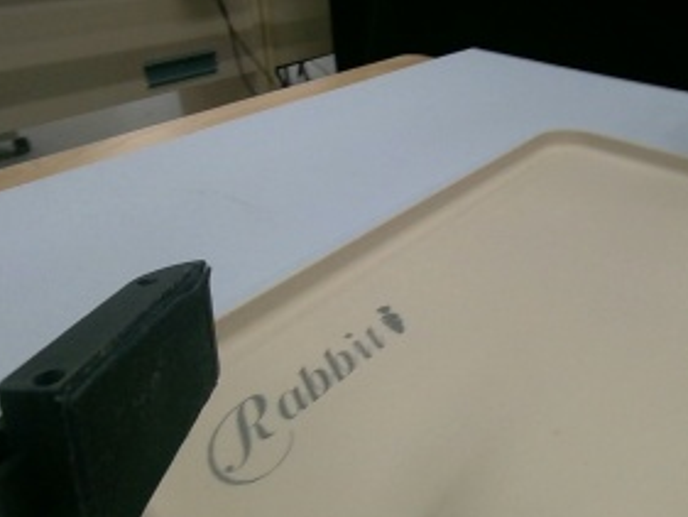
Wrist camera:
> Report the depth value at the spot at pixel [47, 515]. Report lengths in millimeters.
63
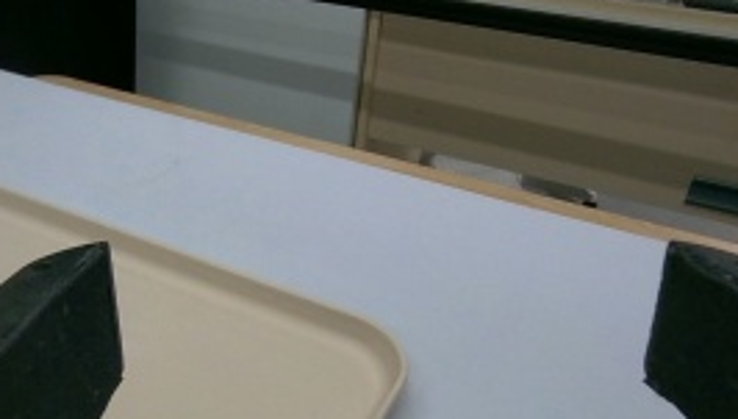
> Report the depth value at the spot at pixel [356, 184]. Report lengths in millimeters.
445
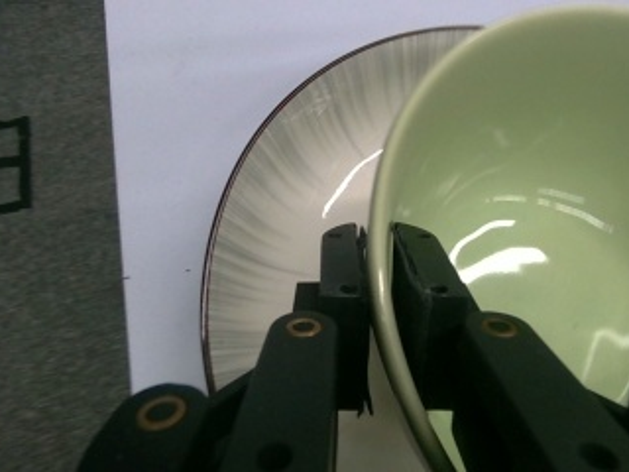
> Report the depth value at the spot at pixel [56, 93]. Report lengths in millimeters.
786
